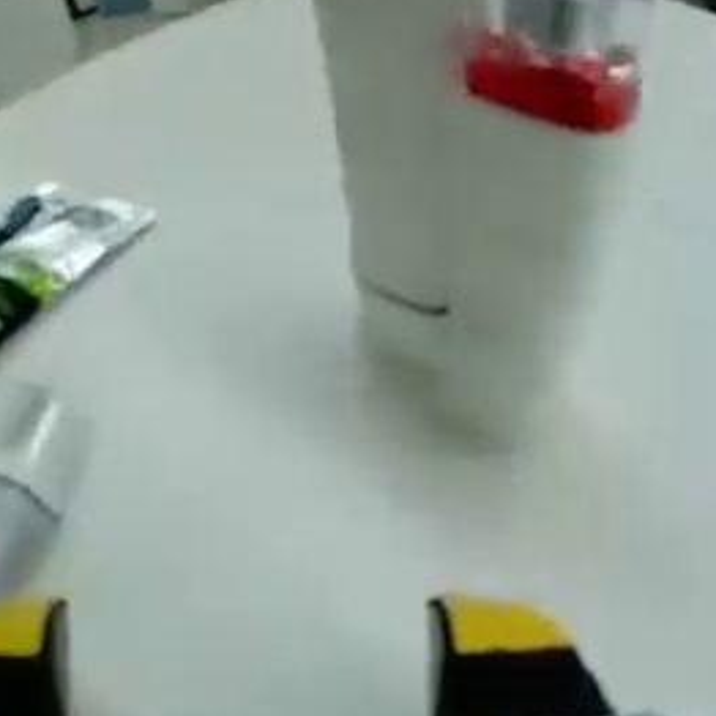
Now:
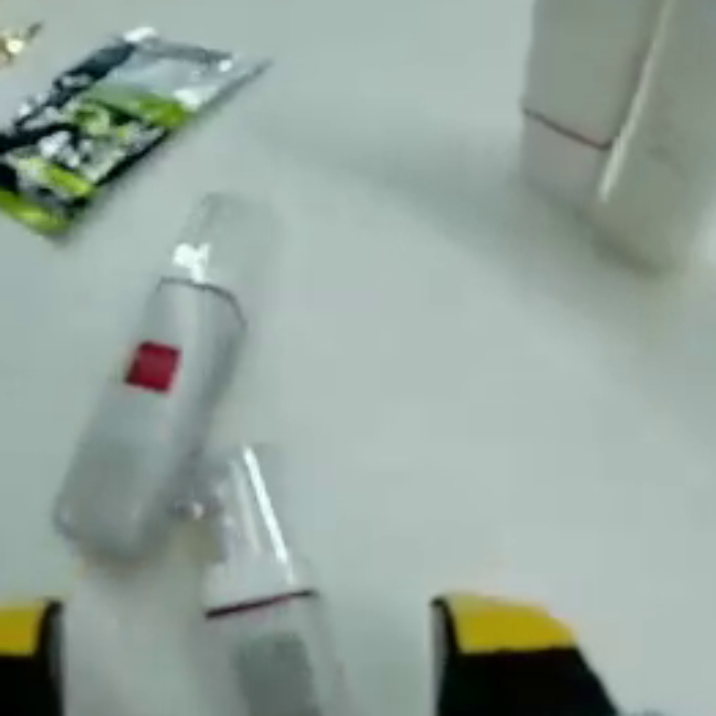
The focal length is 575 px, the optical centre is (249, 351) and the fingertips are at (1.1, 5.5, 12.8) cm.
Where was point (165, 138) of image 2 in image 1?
[43, 307]
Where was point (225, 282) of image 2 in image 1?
[29, 477]
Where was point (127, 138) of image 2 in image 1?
[8, 308]
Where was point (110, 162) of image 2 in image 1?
out of view
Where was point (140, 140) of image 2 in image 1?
[19, 311]
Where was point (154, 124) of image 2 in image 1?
[34, 294]
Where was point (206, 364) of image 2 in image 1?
[3, 552]
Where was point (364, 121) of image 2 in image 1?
[227, 288]
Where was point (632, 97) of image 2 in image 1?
[451, 254]
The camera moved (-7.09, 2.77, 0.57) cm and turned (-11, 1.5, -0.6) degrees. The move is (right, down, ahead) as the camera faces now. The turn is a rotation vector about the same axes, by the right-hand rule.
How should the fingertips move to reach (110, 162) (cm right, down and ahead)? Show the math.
Same point in image 1: out of view, so can't triangulate
Estimated depth ≈ 25.2 cm
Right of the camera ≈ -6.5 cm
Down from the camera ≈ -8.8 cm
Offset = (right, down, depth) − fingertips = (-6.5, -8.8, 25.2) − (1.1, 5.5, 12.8) = (-7.6, -14.3, 12.4) cm
Is that point where the fingertips would close? no
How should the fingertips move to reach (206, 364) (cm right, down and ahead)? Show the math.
Same point in image 1: (3, 552)
Lens distortion: too large to triangulate
Estimated depth ≈ 16.3 cm
Right of the camera = (x − centre x) × depth / focal length = (206 − 249) × 16.3 / 575 = -1.2 cm
Down from the camera = (y − centre y) × depth / focal length = (364 − 351) × 16.3 / 575 = 0.4 cm
Offset = (right, down, depth) − fingertips = (-1.2, 0.4, 16.3) − (1.1, 5.5, 12.8) = (-2.3, -5.1, 3.5) cm
Is that point where the fingertips would close? no
